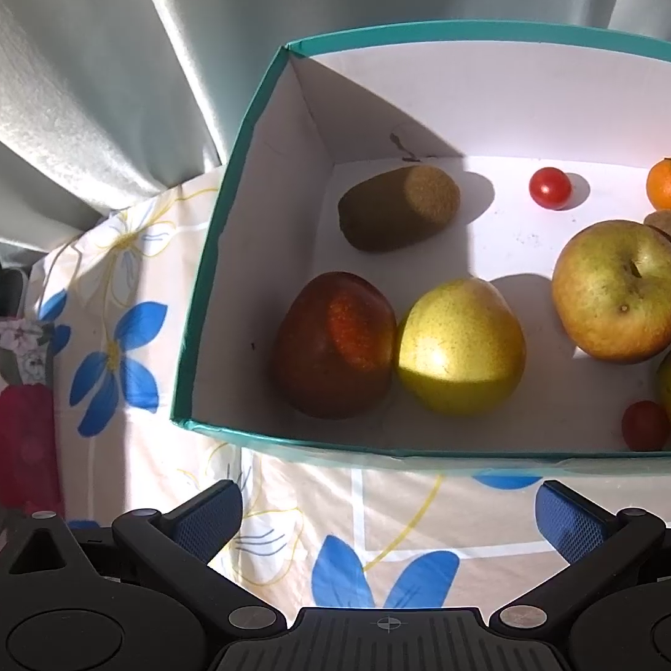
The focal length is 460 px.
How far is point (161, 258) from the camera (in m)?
0.303
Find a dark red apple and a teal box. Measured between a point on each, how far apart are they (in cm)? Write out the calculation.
Dark red apple: pixel (332, 354), depth: about 19.2 cm
Teal box: pixel (493, 101), depth: about 23.0 cm
Gap across the image: about 17.2 cm
Depth gap = 23.0 - 19.2 = 3.8 cm
Distance = sqrt(gap across the image^2 + depth gap^2) = sqrt(17.2^2 + 3.8^2) = 17.6 cm
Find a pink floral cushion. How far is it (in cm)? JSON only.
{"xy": [2, 443], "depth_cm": 23.4}
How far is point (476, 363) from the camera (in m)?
0.190
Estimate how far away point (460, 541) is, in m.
0.219
